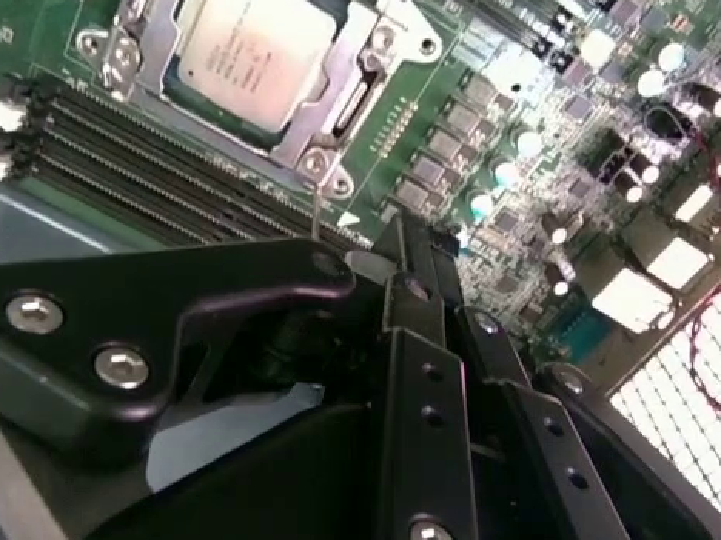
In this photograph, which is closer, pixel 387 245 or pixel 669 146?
pixel 387 245

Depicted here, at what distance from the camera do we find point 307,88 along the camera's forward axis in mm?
197

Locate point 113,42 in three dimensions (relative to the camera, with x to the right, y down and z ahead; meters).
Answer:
(-0.078, -0.072, 0.195)

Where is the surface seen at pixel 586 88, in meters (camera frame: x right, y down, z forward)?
(0.074, -0.060, 0.200)

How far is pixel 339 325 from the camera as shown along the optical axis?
110 mm

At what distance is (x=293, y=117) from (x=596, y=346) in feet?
0.46

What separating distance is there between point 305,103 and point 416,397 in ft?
0.45

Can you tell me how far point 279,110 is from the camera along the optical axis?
7.89 inches

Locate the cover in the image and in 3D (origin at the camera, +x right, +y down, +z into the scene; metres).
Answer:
(348, 96), at (-0.004, -0.056, 0.199)

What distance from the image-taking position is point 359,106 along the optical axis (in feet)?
0.66

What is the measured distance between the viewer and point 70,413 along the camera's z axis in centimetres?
6.5

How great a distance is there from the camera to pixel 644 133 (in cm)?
20.6

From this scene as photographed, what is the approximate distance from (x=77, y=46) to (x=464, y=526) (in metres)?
0.20

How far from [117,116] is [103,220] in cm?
4.2

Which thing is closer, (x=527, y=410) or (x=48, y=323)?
(x=48, y=323)

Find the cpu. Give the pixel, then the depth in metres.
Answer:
(256,46), 0.191 metres

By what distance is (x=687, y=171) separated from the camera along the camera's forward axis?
209mm

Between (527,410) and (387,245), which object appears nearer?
(527,410)

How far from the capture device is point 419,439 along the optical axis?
7.7 cm
